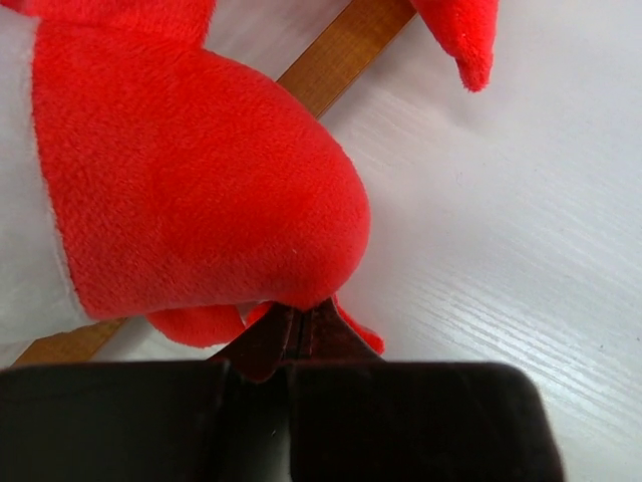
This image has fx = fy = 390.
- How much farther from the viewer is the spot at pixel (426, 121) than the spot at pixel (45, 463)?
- 135 mm
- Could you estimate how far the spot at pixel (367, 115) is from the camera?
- 166 mm
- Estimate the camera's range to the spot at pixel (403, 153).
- 165 mm
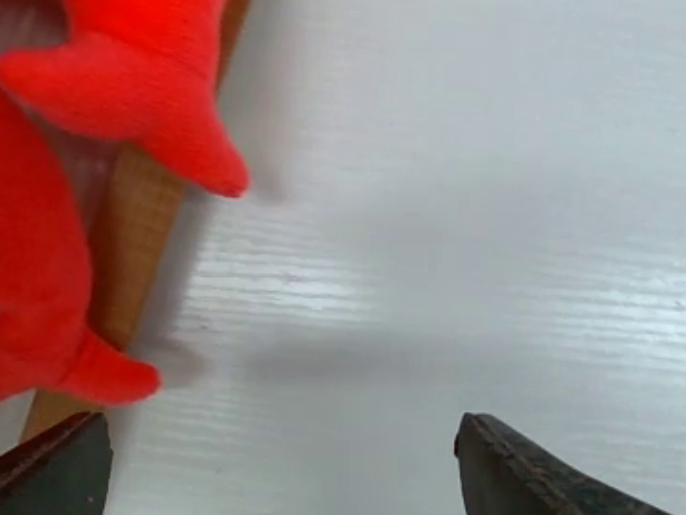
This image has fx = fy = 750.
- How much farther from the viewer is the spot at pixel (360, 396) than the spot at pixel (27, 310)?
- 43 mm
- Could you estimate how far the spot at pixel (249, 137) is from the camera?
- 229 mm
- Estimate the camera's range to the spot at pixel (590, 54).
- 223 mm
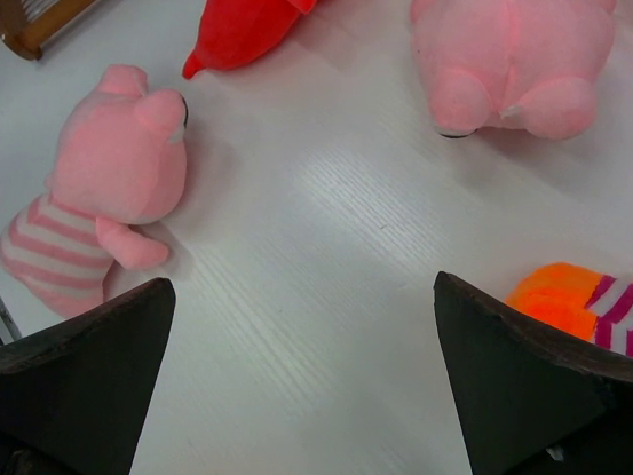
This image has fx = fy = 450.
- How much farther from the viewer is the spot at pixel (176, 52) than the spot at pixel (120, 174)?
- 103 mm
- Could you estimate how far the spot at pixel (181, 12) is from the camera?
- 423 mm
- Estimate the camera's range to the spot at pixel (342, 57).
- 356 mm
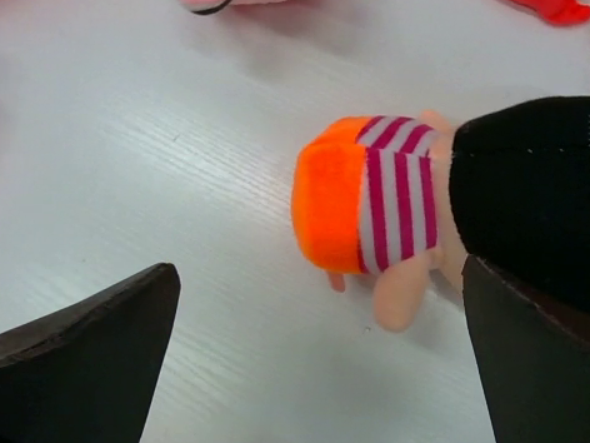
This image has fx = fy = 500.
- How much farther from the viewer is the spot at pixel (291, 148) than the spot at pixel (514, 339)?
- 200 mm
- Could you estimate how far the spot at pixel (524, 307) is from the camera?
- 98 mm
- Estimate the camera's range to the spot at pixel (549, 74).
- 280 mm
